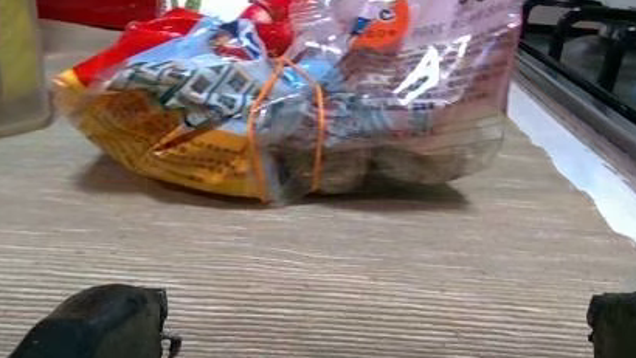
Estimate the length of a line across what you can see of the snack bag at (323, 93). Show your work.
Physical size ≈ 11.5 cm
Opposite edges: (118, 160), (518, 31)
Apparent size = √((518 − 118)² + (160 − 31)²) = 420 px
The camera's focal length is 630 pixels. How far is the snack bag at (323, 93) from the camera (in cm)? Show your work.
Depth = focal length × physical size / apparent size = 630 × 11.5 / 420 = 17.2 cm
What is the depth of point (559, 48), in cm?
42.8
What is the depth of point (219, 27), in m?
0.170
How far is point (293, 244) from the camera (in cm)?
16.7
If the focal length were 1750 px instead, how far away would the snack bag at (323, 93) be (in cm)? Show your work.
Depth = focal length × physical size / apparent size = 1750 × 11.5 / 420 = 47.9 cm
